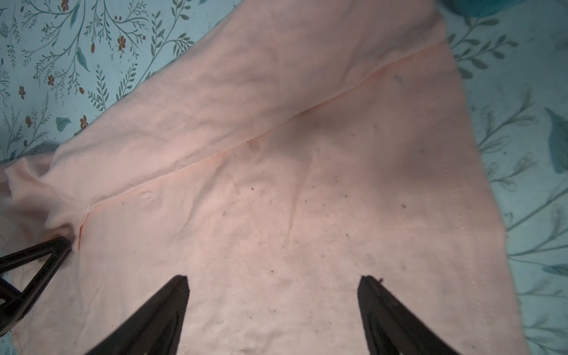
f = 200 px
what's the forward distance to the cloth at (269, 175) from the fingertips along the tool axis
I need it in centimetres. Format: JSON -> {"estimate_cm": 9.0}
